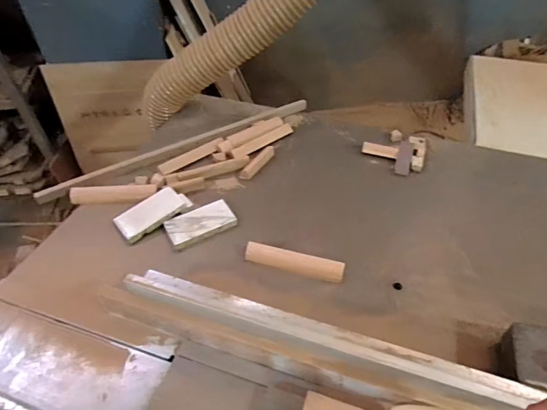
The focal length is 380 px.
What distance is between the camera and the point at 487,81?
45.83 inches

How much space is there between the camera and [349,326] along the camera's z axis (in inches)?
24.36

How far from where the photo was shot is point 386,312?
630mm

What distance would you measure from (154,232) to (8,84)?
1.240 metres

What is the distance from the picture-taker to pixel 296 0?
0.852 metres

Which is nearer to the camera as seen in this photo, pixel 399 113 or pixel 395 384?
pixel 395 384

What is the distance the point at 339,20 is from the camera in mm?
2386

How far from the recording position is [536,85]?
1167 millimetres

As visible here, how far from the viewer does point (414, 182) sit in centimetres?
84.7

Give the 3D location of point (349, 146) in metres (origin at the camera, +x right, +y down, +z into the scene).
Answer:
(0.185, -0.142, 0.915)

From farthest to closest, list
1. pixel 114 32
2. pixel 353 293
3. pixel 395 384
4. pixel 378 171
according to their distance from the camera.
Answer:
1. pixel 114 32
2. pixel 378 171
3. pixel 353 293
4. pixel 395 384

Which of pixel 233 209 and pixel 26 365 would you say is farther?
pixel 233 209

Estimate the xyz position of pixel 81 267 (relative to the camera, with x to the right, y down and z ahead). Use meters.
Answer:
(-0.366, 0.120, 0.746)

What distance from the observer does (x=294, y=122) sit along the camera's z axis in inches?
39.21

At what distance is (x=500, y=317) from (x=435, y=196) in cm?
30.1

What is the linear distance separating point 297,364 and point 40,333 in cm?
39.9

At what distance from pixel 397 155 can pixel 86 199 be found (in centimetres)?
69.1

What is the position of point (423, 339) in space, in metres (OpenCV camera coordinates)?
(0.238, 0.214, 0.594)

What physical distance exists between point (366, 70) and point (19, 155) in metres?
2.086

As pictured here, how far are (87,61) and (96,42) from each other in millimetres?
95

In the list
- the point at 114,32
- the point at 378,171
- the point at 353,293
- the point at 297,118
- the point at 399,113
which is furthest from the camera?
the point at 399,113

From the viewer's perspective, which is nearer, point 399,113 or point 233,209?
point 233,209

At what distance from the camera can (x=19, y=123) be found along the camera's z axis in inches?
72.19
